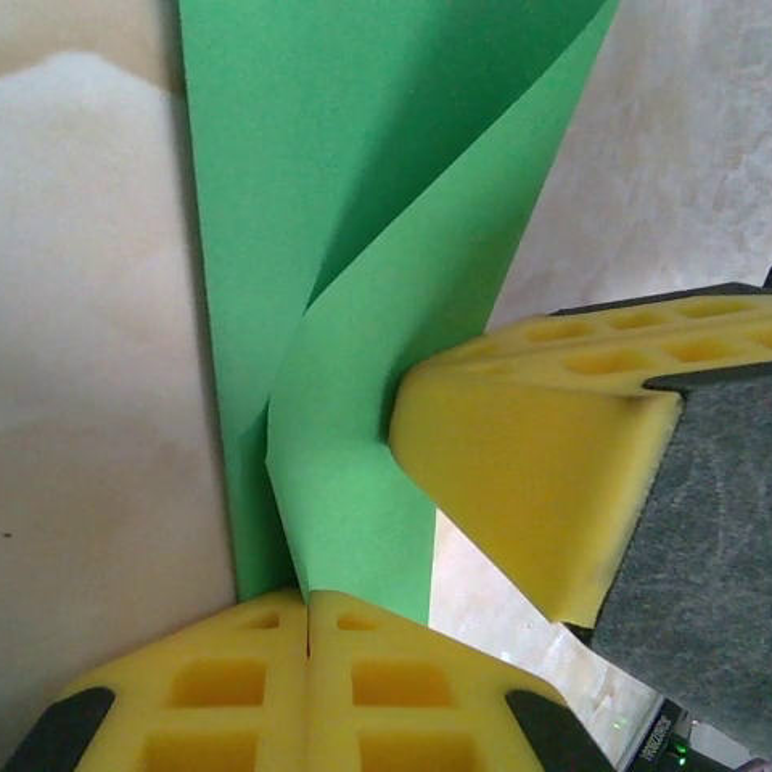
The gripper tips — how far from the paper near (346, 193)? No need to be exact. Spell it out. six centimetres
